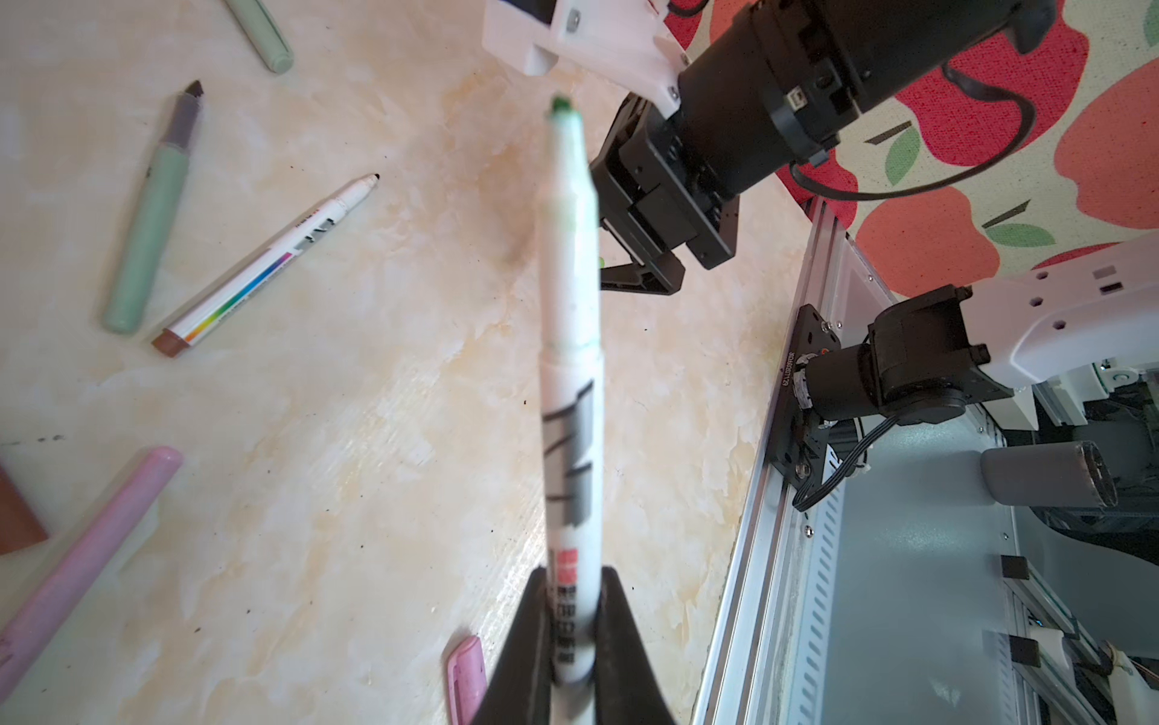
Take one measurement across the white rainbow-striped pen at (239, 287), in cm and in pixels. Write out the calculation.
True size ≈ 12.9 cm
Edge pixels: (161, 351), (378, 176)
Size in the image = √((378 − 161)² + (351 − 176)²) = 279 px
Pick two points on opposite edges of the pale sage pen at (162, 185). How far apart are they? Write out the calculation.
True size ≈ 12.2 cm
Edge pixels: (117, 333), (195, 80)
Size in the image = √((195 − 117)² + (333 − 80)²) = 265 px
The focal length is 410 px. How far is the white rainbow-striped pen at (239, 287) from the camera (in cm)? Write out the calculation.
Depth = focal length × true size / size in the image = 410 × 12.9 / 279 = 19.0 cm
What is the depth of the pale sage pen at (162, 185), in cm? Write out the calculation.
Depth = focal length × true size / size in the image = 410 × 12.2 / 265 = 18.9 cm
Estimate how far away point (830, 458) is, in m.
0.419
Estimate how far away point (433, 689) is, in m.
0.192
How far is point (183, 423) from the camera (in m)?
0.170
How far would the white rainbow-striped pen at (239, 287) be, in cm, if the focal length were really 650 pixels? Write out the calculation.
Depth = focal length × true size / size in the image = 650 × 12.9 / 279 = 30.1 cm
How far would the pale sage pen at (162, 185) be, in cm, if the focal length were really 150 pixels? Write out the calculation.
Depth = focal length × true size / size in the image = 150 × 12.2 / 265 = 6.9 cm
